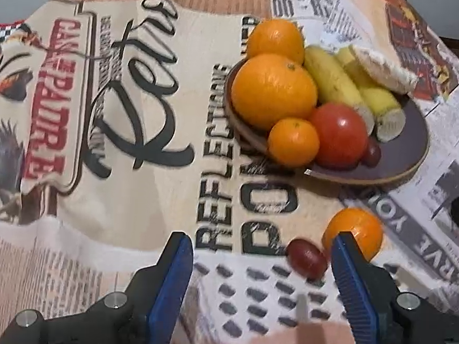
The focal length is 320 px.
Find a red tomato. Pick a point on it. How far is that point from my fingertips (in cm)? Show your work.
Where the fingertips would meet: pixel (263, 241), depth ≈ 13.1 cm
Red tomato: pixel (342, 131), depth ≈ 22.0 cm
Forward = object depth − fingertip depth = 22.0 − 13.1 = 8.9 cm
Right of the fingertips ≈ 5.5 cm
Down from the fingertips ≈ -5.4 cm
Distance = √(forward² + right² + down²) = √(8.9² + 5.5² + (-5.4)²) = 11.8 cm
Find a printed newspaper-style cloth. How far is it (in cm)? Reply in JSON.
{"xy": [48, 175], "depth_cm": 19.5}
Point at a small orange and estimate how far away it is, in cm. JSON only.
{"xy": [365, 227], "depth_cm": 18.6}
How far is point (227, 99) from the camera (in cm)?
26.0
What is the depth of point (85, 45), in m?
0.313
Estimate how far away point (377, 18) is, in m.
0.438
